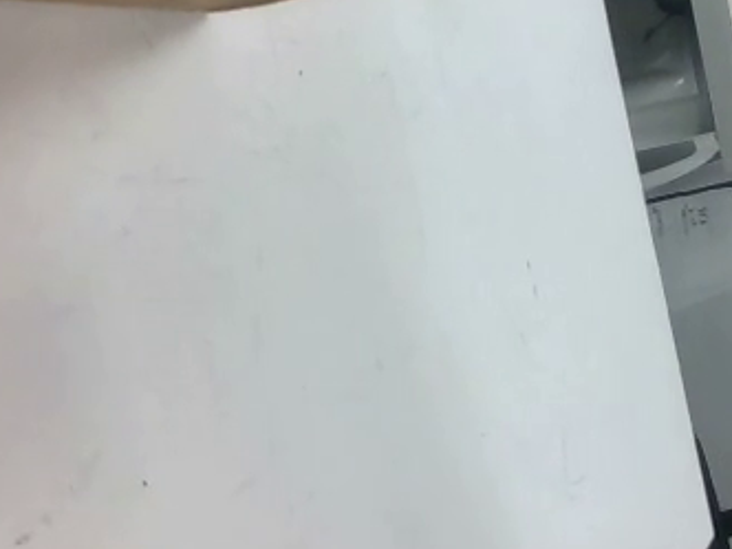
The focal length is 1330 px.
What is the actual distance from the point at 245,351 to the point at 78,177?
0.071 meters

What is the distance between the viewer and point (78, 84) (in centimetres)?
31.2

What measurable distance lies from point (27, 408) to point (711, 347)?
7.351 ft

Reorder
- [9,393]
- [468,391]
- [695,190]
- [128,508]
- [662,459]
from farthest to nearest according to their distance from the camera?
[695,190] → [662,459] → [468,391] → [128,508] → [9,393]

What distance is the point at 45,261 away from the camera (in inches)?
11.48

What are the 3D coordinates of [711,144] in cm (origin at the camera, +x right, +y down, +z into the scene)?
(32.5, -12.3, 124.6)

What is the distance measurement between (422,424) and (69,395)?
17.1 cm

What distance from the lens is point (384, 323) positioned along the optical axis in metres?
0.427

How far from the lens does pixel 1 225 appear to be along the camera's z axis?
0.282 meters

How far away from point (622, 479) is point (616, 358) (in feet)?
0.200

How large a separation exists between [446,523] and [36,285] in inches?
7.83

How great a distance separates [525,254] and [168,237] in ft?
0.825

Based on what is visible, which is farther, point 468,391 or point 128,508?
point 468,391

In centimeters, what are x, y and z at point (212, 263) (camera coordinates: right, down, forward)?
(-3.9, -0.3, 34.7)

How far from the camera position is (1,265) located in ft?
0.918

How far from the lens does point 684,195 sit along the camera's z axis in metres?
2.263

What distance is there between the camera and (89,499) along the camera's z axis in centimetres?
29.1

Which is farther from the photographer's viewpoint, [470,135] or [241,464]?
[470,135]

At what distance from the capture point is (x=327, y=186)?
0.411 m

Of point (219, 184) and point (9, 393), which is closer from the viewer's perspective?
point (9, 393)

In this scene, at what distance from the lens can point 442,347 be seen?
464mm

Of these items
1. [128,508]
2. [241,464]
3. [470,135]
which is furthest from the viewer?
[470,135]

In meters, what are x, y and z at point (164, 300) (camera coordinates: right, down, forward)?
(-0.048, 0.006, 0.326)
